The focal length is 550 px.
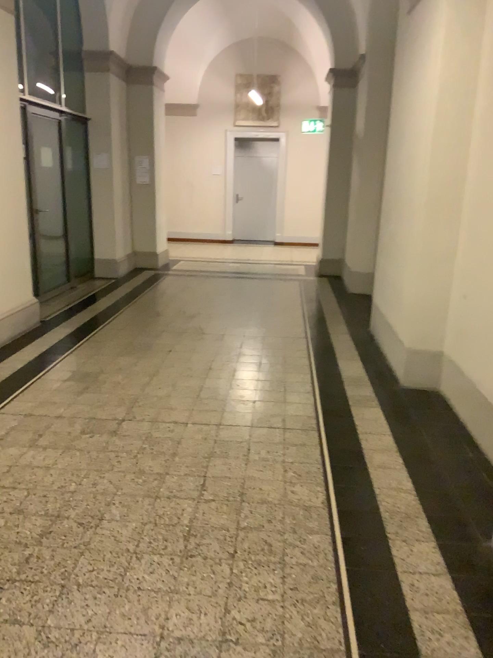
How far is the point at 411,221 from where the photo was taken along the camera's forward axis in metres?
3.91

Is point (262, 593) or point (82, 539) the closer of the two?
point (262, 593)

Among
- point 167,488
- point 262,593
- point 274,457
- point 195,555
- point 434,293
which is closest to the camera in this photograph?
point 262,593

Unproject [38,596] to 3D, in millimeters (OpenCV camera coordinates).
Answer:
(-738, 978, 1955)

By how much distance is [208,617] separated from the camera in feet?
6.19

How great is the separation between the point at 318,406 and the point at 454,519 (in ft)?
4.30

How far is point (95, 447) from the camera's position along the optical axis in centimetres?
302

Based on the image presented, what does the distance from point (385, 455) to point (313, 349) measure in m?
1.86

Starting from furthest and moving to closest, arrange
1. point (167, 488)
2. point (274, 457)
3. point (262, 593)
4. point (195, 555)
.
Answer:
point (274, 457) > point (167, 488) > point (195, 555) > point (262, 593)

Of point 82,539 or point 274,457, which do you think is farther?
point 274,457

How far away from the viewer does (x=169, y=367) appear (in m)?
4.29

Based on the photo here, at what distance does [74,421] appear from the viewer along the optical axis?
3330 mm

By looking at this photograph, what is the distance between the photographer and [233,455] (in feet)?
9.79

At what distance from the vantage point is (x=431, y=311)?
3846 millimetres

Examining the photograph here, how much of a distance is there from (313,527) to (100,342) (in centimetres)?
304

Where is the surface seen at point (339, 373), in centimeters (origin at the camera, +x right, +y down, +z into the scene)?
(73, 40, 428)

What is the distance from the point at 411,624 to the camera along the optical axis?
1.88 meters

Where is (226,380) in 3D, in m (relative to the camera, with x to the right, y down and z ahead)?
(-0.14, 0.43, 4.05)

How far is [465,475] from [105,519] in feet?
5.92

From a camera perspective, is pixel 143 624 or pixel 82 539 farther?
pixel 82 539

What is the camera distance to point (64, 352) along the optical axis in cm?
456

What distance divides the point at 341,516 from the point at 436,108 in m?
2.65

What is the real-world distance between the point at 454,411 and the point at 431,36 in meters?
2.45
